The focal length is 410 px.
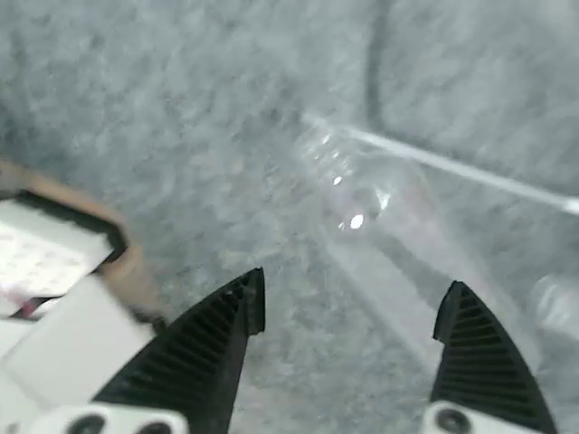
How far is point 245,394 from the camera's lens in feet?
0.701

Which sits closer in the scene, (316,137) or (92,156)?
(316,137)

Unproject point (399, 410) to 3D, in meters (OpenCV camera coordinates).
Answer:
(0.049, 0.094, 0.199)

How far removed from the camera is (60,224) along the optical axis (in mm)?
183

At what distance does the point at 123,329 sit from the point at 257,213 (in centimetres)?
8.8

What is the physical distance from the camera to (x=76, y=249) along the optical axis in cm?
17.9

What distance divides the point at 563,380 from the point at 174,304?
175mm

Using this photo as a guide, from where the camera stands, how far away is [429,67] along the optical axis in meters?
0.127

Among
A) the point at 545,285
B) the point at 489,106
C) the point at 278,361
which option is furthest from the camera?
the point at 278,361

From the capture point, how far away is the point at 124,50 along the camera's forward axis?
0.143 metres

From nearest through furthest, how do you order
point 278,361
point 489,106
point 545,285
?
1. point 489,106
2. point 545,285
3. point 278,361

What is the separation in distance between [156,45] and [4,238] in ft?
0.376

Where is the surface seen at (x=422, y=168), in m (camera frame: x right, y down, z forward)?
(0.043, -0.017, 0.142)

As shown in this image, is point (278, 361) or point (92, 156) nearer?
point (92, 156)

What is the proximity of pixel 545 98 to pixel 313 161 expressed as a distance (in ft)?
0.248

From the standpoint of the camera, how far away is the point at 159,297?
192 millimetres

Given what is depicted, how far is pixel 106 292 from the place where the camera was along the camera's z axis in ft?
0.625

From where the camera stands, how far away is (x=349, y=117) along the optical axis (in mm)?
138

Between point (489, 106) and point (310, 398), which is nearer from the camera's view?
point (489, 106)

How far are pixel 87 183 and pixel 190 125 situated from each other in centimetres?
5.6

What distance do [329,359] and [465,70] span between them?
0.443 ft

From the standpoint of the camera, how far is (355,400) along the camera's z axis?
201mm

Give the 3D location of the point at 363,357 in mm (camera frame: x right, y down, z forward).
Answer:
(29, 64, 187)
